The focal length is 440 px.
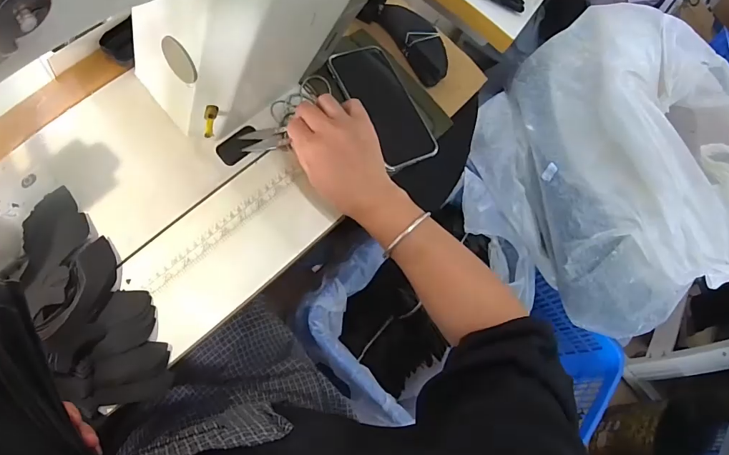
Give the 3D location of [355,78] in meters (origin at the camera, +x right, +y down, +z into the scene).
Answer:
(-0.007, -0.182, 0.518)

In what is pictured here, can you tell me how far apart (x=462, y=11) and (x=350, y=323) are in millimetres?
619

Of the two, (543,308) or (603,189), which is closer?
(603,189)

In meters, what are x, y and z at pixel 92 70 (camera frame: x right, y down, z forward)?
(-0.303, -0.180, 0.407)

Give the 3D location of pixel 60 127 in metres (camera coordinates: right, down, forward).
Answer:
(-0.324, -0.108, 0.383)

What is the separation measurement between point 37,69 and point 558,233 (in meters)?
0.77

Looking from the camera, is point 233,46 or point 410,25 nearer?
point 233,46

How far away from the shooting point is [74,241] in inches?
13.83

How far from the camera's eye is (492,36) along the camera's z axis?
2.390 feet

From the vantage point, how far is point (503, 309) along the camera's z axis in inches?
16.10

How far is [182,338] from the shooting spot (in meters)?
0.39

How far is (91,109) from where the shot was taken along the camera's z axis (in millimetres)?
402

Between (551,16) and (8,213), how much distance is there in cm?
126.6

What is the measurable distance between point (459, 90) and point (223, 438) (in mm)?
522

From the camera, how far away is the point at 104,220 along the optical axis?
1.275 feet

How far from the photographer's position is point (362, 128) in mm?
438

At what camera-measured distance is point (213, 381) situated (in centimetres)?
52.7

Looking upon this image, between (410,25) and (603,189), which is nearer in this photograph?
(410,25)

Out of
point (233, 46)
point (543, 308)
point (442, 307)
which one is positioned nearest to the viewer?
point (233, 46)

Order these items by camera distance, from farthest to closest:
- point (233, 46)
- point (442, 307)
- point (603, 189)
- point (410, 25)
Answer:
point (603, 189) > point (410, 25) > point (442, 307) > point (233, 46)

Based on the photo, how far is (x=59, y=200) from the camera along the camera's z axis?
35.5 centimetres

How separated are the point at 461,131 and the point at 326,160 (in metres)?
0.30

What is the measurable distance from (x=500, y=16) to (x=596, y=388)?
75.8cm
